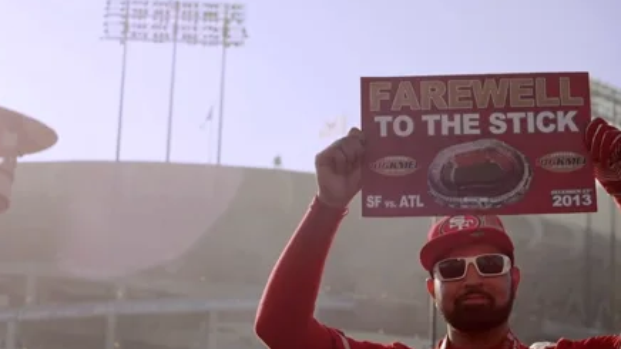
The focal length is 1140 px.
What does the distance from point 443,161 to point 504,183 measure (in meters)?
0.30

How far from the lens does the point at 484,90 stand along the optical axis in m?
5.42

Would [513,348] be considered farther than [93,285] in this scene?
No

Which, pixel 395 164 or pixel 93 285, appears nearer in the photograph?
pixel 395 164

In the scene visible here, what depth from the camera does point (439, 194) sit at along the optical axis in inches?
209

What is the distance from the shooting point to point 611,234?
74.8 meters

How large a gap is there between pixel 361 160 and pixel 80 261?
216 feet

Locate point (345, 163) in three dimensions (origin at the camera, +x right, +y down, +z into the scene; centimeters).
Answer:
(15, -5, 507)

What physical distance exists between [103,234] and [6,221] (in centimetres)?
598

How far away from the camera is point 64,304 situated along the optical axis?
227ft

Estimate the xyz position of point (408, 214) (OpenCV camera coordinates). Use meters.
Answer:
(0.45, 0.18, 5.31)

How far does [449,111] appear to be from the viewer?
5417 mm

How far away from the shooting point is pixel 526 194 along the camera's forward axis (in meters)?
5.30

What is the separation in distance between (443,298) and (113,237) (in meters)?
65.2

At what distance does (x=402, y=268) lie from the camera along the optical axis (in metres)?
72.0

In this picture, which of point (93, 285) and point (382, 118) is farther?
point (93, 285)

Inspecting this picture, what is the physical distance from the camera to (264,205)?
70.2 m

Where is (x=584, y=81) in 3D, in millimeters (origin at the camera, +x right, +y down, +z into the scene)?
(1294, -438, 5469)

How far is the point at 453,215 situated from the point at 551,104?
2.27 feet

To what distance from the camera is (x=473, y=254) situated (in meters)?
5.13

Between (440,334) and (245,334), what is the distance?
479 inches
